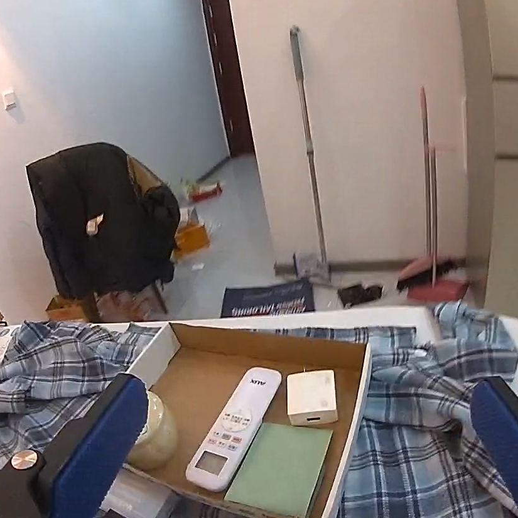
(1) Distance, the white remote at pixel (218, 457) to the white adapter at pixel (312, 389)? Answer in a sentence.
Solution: Taking depth into account, the white remote at pixel (218, 457) and the white adapter at pixel (312, 389) are 4.2 inches apart.
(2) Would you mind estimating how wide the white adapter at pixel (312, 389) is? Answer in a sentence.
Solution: For the white adapter at pixel (312, 389), the width is 1.7 inches.
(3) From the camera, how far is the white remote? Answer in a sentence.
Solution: The z-distance from the camera to the white remote is 11.7 inches.
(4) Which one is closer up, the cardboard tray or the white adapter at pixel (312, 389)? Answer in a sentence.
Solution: From the camera's viewpoint, the closer of the cardboard tray and the white adapter at pixel (312, 389) is the white adapter.
